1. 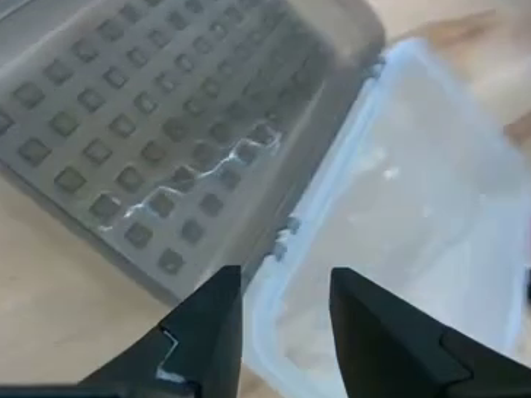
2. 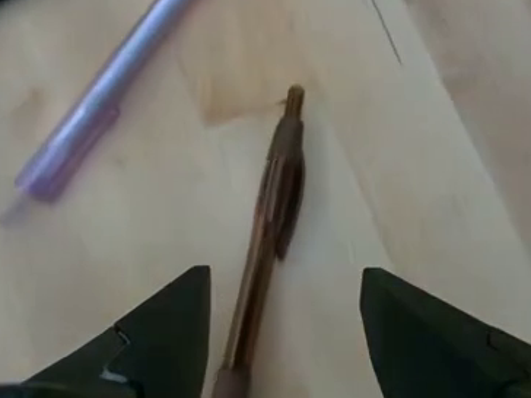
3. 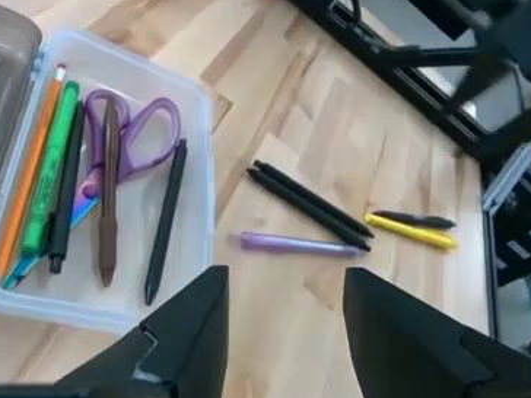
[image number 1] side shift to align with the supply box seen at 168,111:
Left by 4.8 cm
